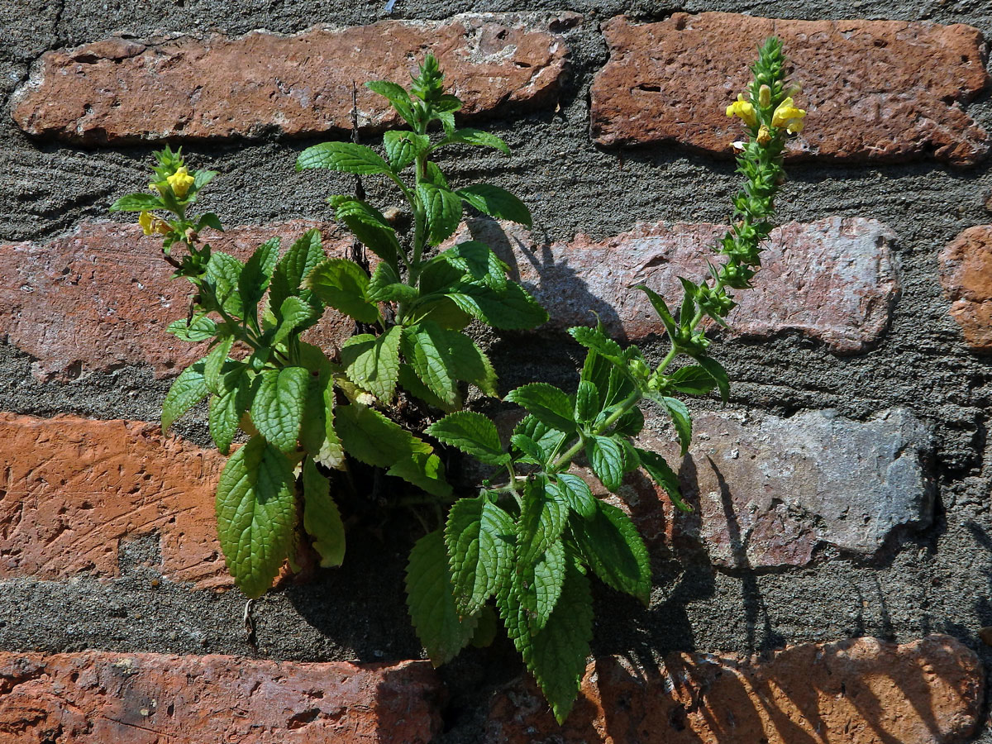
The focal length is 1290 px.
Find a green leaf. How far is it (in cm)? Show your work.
Position in the image: (554, 640)
Opposite edges: (560, 723), (567, 560)
Size in pixels = √((567 − 560)² + (723 − 560)²) = 163 px
Real size ≈ 5.8 cm
Depth = focal length × real size / size in pixels = 1290 × 5.8 / 163 = 45.9 cm
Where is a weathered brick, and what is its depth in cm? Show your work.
Position in the image: (282, 80)
Opposite edges: (11, 108), (564, 53)
Size in pixels = √((564 − 11)² + (108 − 53)²) = 556 px
Real size ≈ 22.9 cm
Depth = focal length × real size / size in pixels = 1290 × 22.9 / 556 = 53.1 cm
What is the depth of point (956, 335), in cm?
49.5
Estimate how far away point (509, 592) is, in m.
0.457
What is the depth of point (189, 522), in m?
0.507
